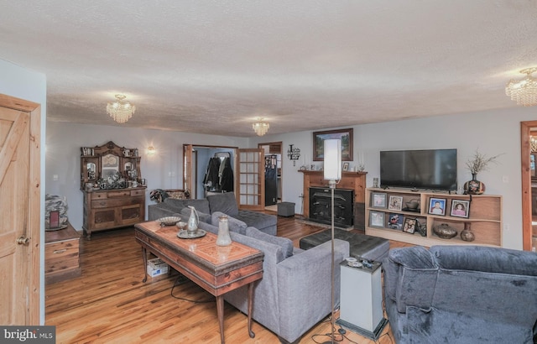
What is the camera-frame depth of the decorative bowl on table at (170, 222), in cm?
300.2
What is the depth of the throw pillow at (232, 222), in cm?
269.2
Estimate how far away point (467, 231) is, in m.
4.316
